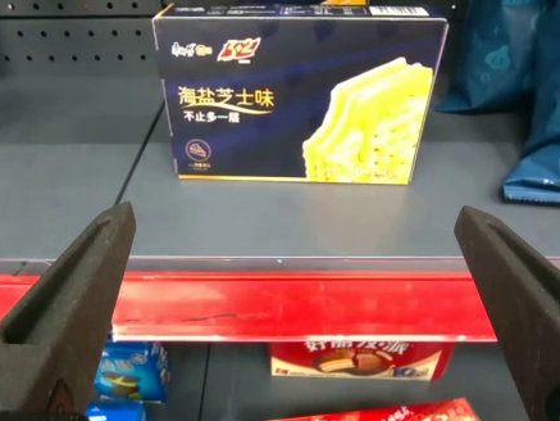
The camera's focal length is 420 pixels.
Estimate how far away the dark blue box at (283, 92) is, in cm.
28.5
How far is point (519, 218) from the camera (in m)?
0.281
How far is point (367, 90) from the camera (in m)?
0.283
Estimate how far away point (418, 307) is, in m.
0.246
